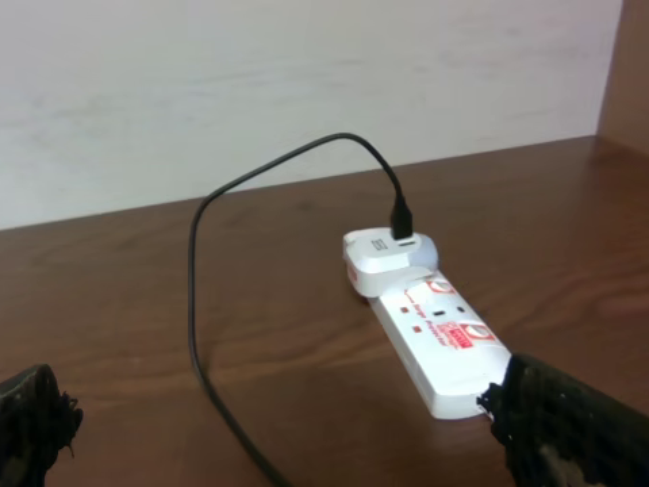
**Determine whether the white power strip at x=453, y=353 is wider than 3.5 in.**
No

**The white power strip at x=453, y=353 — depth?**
About 11.4 in

